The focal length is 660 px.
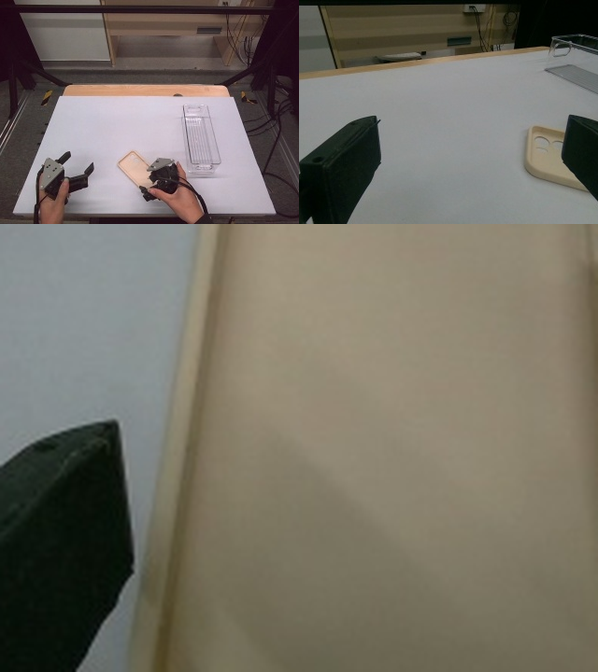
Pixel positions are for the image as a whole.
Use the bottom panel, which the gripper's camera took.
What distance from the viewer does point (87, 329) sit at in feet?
0.456

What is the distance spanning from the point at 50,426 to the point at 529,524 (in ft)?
0.300

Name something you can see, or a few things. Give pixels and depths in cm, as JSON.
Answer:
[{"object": "single beige phone case", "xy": [404, 466], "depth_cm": 10.6}]

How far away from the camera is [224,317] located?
13.3 cm

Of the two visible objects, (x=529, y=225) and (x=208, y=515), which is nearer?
(x=208, y=515)

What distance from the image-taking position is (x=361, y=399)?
4.43 inches

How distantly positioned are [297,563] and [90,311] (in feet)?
0.242

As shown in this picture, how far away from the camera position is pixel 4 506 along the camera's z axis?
0.237 ft

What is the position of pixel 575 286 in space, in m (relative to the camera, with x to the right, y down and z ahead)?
(0.057, -0.033, 0.129)

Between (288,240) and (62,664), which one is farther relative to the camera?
(288,240)

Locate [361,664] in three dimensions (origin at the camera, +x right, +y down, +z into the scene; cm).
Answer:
(0.9, 3.1, 9.7)

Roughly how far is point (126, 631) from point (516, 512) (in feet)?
0.202

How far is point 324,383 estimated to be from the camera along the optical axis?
115 millimetres

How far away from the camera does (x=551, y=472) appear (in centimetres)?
10.2

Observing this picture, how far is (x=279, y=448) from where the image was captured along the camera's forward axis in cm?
11.0

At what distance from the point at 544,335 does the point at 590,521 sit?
1.73 inches

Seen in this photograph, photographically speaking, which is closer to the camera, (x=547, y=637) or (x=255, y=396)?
(x=547, y=637)

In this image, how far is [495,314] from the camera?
129 mm
